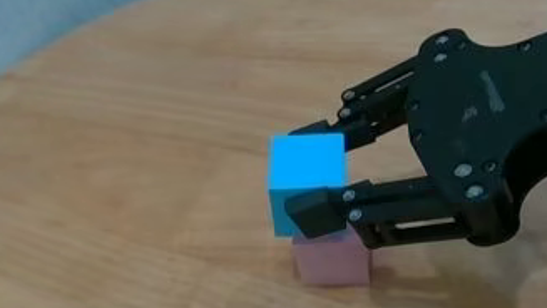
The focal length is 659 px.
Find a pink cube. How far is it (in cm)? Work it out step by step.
Location: (330, 258)
Opposite edges: (293, 257), (370, 257)
Size in the image = 370 - 293 = 77 px
True size ≈ 3.2 cm
Distance = focal length * true size / size in the image = 659 * 3.2 / 77 = 27.4 cm
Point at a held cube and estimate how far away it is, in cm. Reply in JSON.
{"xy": [308, 168], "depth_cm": 25.6}
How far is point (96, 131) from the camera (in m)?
0.43
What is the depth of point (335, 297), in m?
0.29
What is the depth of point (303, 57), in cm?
41.9
